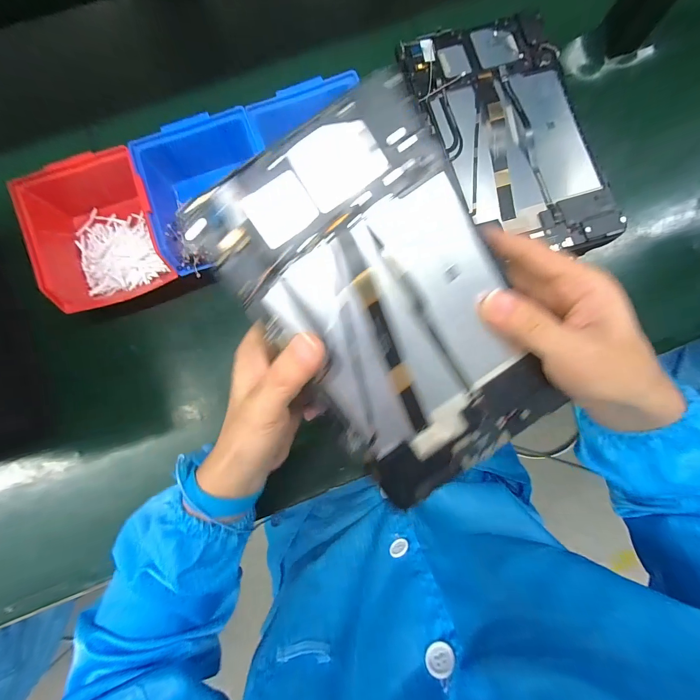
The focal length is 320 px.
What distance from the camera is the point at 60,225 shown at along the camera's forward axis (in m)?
0.34

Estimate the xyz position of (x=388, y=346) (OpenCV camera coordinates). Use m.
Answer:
(0.025, -0.002, 0.207)

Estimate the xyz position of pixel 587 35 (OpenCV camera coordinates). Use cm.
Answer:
(29.0, -38.4, 39.1)

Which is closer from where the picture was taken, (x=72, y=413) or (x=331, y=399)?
(x=331, y=399)

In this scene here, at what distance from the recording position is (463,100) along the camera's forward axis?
30.6cm

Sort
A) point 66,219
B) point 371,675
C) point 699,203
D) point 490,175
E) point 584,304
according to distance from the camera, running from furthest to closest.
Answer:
point 699,203 → point 66,219 → point 490,175 → point 371,675 → point 584,304

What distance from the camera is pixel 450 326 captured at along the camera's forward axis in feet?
0.69

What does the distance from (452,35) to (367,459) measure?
1.321 feet

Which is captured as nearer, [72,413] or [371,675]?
[371,675]

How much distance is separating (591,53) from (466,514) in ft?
1.91

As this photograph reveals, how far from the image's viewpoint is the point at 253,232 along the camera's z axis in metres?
0.19

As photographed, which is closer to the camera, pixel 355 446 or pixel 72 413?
pixel 355 446

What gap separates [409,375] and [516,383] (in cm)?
7.5

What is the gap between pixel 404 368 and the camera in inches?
8.32

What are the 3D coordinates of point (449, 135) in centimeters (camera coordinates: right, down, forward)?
(9.3, -20.2, 30.2)

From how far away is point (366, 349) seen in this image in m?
0.21

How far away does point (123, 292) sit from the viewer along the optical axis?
341mm

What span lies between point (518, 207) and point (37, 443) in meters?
0.56

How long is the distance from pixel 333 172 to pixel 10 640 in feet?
3.18

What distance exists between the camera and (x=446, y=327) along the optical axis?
0.690 ft

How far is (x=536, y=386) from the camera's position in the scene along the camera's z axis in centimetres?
21.7

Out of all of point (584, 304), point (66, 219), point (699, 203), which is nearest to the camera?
point (584, 304)
